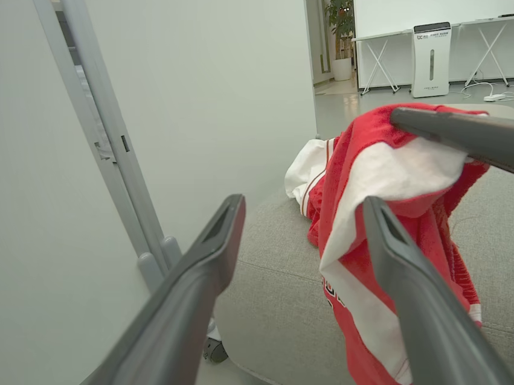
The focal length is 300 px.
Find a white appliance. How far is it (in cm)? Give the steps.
Pixel: (430, 34)
Edge pixels: (413, 59), (448, 60)
Apparent size = sqrt((448 - 413)^2 + (60 - 59)^2) = 35 px
Physical size ≈ 33.7 cm
Depth = focal length * physical size / apparent size = 300 * 33.7 / 35 = 288.9 cm
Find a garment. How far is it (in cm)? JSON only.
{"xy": [379, 161], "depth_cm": 14.5}
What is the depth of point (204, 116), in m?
0.80
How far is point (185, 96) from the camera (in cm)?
73.9
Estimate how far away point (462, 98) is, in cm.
290.1
